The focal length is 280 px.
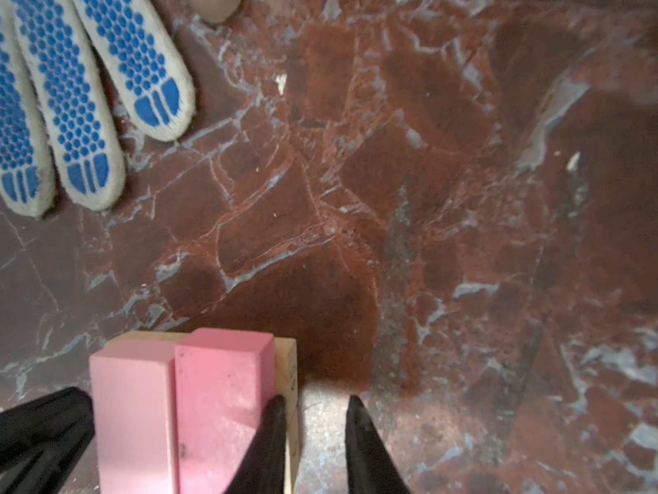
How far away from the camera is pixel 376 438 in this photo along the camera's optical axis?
0.07 metres

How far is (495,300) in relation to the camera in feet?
0.33

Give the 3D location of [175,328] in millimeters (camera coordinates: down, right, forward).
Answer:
(33, -66, 116)

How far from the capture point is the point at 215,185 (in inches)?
4.29

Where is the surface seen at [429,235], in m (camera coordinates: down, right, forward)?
(-0.004, 0.036, 0.102)

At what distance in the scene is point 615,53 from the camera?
9.2 cm

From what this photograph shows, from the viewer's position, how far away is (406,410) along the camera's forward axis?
10.8cm

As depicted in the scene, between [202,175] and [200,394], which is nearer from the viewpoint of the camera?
[200,394]

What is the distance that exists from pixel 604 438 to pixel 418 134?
0.385 ft

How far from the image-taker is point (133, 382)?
0.09m

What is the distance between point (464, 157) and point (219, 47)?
9.8 centimetres

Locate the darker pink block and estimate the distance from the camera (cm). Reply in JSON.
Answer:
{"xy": [218, 394], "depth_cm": 8.3}

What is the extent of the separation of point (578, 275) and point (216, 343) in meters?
0.12

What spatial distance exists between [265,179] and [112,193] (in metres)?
0.06

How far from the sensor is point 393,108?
100mm

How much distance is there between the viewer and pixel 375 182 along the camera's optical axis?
0.10 meters

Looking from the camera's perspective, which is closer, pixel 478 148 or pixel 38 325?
pixel 478 148

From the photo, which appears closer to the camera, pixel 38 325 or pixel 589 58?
pixel 589 58
